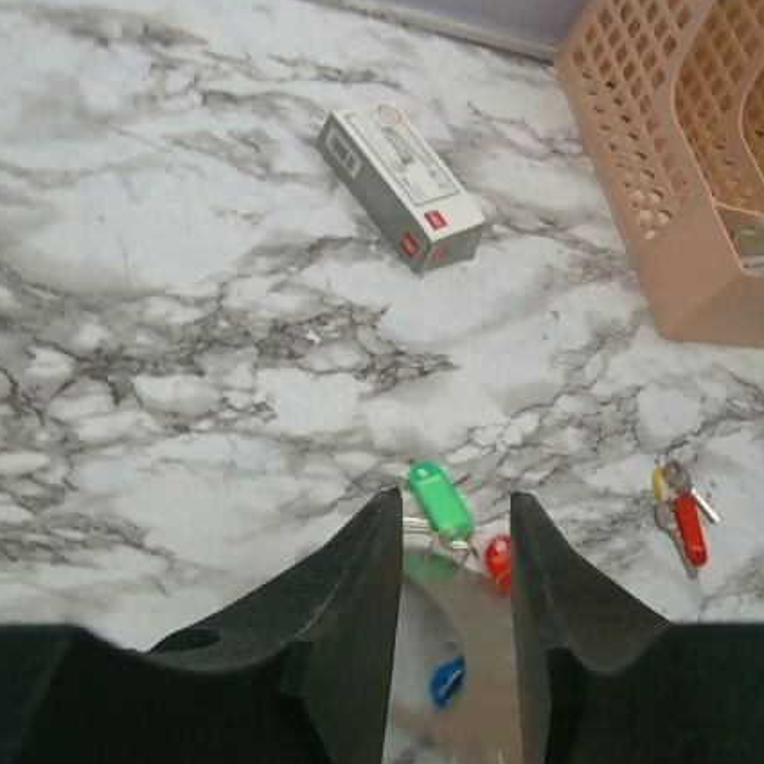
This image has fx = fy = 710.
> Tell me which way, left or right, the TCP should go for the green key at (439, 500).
left
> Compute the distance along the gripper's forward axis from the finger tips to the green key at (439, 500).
Around 0.132 m to go.
